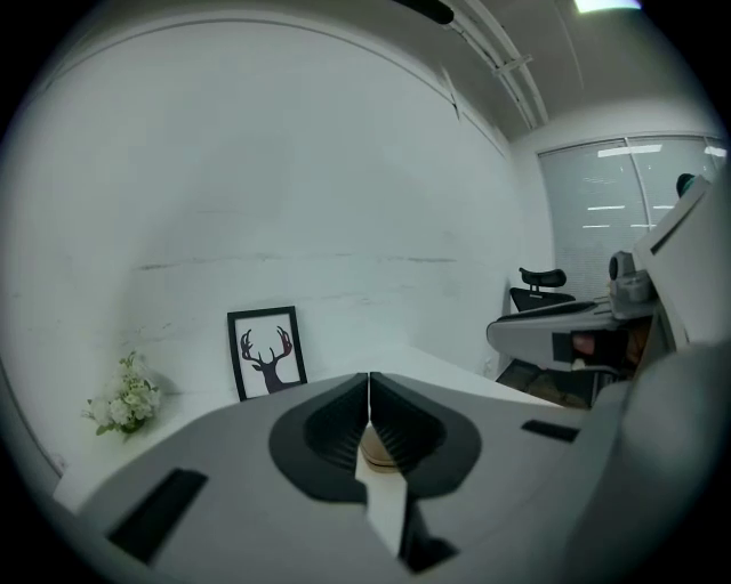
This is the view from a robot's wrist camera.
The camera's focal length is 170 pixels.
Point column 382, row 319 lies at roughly 21 in from the camera.
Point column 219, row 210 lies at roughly 12 in from the camera.
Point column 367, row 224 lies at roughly 19 in from the camera.
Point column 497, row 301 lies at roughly 41 in from the camera.
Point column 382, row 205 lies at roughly 20 in from the camera.
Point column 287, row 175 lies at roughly 14 in from the camera.
